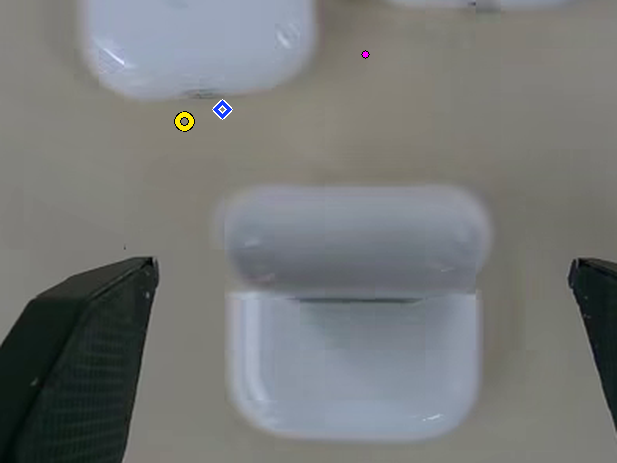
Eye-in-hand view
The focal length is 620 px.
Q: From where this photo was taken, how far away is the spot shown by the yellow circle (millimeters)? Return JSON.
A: {"value_mm": 130}
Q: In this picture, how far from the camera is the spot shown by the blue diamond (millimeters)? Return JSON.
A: {"value_mm": 130}
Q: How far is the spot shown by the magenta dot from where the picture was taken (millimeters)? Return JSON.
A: {"value_mm": 129}
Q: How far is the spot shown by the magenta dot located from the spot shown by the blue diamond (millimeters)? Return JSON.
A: {"value_mm": 32}
